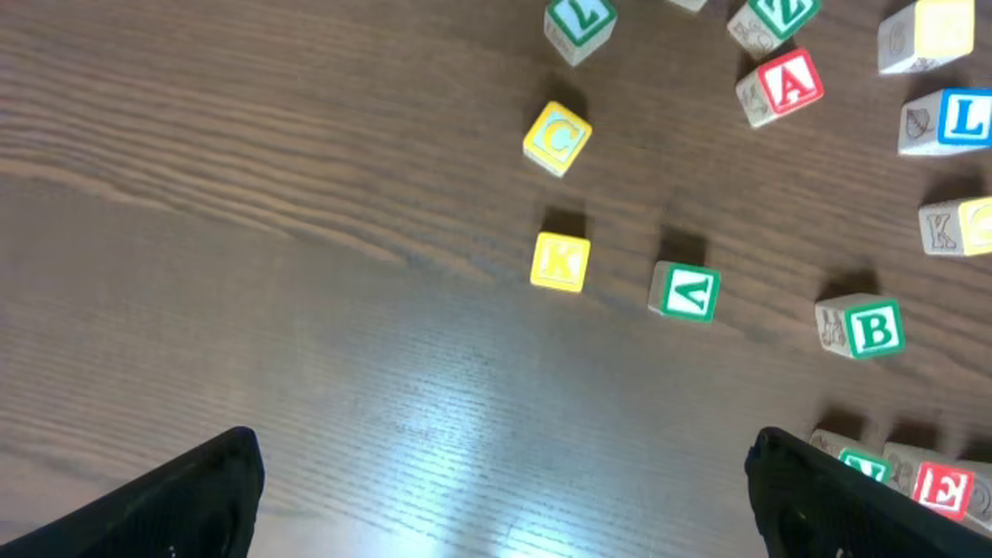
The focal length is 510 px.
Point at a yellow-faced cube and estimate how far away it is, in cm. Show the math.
Pixel: (560, 134)
Edge pixels: (540, 163), (572, 114)
Size in pixels = sqrt((572 - 540)**2 + (163 - 114)**2) = 59 px
Real size ~ 3.2 cm
Depth = focal length * real size / size in pixels = 510 * 3.2 / 59 = 27.7 cm
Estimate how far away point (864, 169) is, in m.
0.31
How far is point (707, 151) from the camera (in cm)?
31.0
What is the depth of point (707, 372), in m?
0.32
